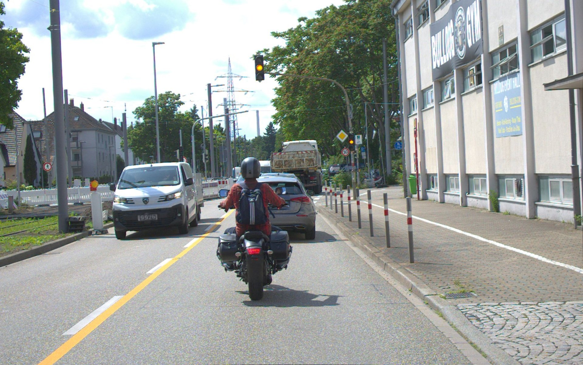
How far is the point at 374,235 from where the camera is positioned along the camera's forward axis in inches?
877

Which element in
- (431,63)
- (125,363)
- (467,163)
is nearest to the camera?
(125,363)

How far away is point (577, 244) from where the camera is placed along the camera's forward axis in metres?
16.7

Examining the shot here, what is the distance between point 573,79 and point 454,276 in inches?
348

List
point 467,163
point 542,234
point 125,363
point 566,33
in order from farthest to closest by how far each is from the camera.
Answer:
1. point 467,163
2. point 566,33
3. point 542,234
4. point 125,363

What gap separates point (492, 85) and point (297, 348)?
2471 cm

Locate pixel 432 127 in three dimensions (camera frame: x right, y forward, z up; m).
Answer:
(5.57, 40.60, 1.99)

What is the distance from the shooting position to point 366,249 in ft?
66.8

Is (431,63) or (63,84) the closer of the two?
(63,84)

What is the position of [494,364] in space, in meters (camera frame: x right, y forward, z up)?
(1.56, 7.96, -1.41)

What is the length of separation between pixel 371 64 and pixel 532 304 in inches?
2594

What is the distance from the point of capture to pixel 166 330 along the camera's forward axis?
9.88 meters

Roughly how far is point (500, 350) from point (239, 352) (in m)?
2.15

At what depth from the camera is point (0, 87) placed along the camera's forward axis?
50720 mm

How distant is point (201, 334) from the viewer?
958 centimetres

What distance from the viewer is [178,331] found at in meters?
9.88

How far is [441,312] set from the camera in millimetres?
10743

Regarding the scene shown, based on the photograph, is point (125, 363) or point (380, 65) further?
point (380, 65)

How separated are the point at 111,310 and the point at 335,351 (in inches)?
140

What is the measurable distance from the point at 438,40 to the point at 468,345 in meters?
30.1

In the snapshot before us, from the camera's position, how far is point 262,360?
828 cm

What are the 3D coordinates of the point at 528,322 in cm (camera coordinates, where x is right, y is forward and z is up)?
(221, 962, -132)

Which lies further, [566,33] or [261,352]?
[566,33]
